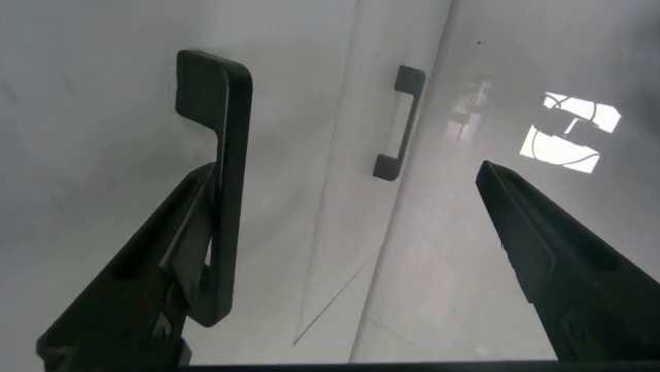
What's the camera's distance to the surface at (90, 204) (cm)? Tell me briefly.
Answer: That's 11.1 centimeters.
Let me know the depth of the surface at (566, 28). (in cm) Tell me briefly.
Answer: I'd say 41.2 centimeters.
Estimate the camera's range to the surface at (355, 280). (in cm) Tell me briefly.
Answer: That's 43.6 centimeters.
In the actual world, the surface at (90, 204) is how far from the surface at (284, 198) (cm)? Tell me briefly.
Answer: Just about 11.6 centimeters.
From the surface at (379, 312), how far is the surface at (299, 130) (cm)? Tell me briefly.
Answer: approx 55.5 centimeters
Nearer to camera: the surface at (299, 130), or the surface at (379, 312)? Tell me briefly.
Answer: The surface at (299, 130) is the nearer one.
